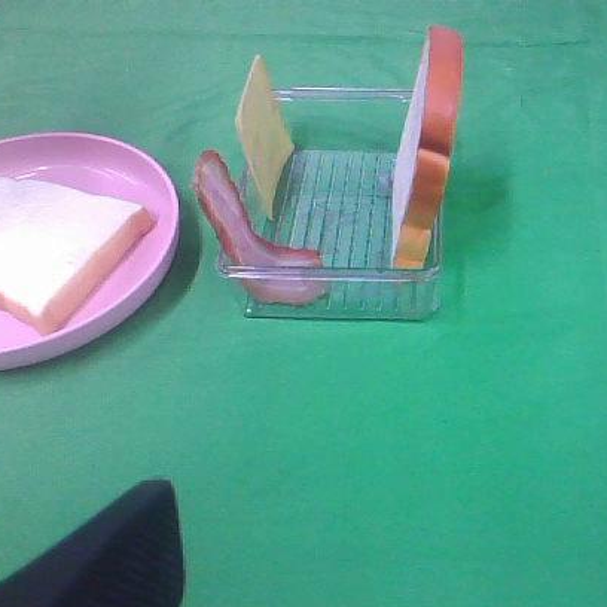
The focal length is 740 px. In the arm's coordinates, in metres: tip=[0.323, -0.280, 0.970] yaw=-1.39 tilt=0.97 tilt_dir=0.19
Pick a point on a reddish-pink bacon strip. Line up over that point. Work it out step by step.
Reddish-pink bacon strip: at (246, 246)
Spot straight below the gripper: below the image
Error right in the image ~ -0.094 m
Error up in the image ~ 0.255 m
Image right, in the arm's axes = (cos(yaw), sin(yaw)) = (cos(-1.39), sin(-1.39)) = (0.180, -0.984)
Image up, in the arm's axes = (-sin(yaw), cos(yaw)) = (0.984, 0.180)
Move = error right * image right + error up * image up = -0.094 * (0.180, -0.984) + 0.255 * (0.984, 0.180) = (0.234, 0.138) m
New position = tip + move = (0.323, -0.280) + (0.234, 0.138) = (0.557, -0.142) m
Distance to move = sqrt(0.234**2 + 0.138**2) = 0.272 m
Lined up already (within 0.02 m)? 0.272 >= 0.02, so no
